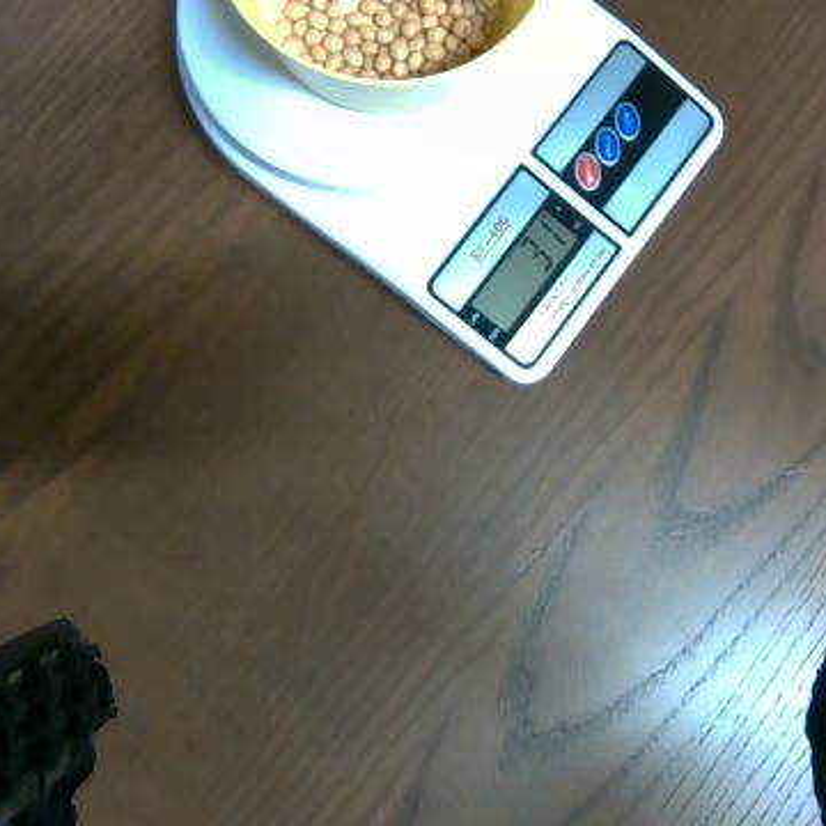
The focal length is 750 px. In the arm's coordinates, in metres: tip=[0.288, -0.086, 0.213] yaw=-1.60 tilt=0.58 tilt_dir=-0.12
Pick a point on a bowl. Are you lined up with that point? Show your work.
Bowl: at (359, 92)
Where the gripper would land: (434, 558)
Offset right in the picture ~ -0.030 m
Offset up in the picture ~ 0.165 m
Picture right, in the arm's axes = (cos(yaw), sin(yaw)) = (cos(-1.60), sin(-1.60)) = (-0.029, -1.000)
Picture up, in the arm's axes = (-sin(yaw), cos(yaw)) = (1.000, -0.029)
Move = offset right * picture right + offset up * picture up = -0.030 * (-0.029, -1.000) + 0.165 * (1.000, -0.029) = (0.166, 0.025) m
New position = tip + move = (0.288, -0.086) + (0.166, 0.025) = (0.454, -0.061) m
Length of the move = sqrt(0.166**2 + 0.025**2) = 0.168 m
Lined up (within 0.02 m)? 0.168 >= 0.02, so no
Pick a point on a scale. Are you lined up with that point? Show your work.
Scale: at (496, 196)
Where the gripper would land: (434, 558)
Offset right in the picture ~ 0.024 m
Offset up in the picture ~ 0.149 m
Picture right, in the arm's axes = (cos(yaw), sin(yaw)) = (cos(-1.60), sin(-1.60)) = (-0.029, -1.000)
Picture up, in the arm's axes = (-sin(yaw), cos(yaw)) = (1.000, -0.029)
Move = offset right * picture right + offset up * picture up = 0.024 * (-0.029, -1.000) + 0.149 * (1.000, -0.029) = (0.148, -0.028) m
New position = tip + move = (0.288, -0.086) + (0.148, -0.028) = (0.436, -0.114) m
Length of the move = sqrt(0.148**2 + (-0.028)**2) = 0.151 m
Lined up (within 0.02 m)? 0.151 >= 0.02, so no
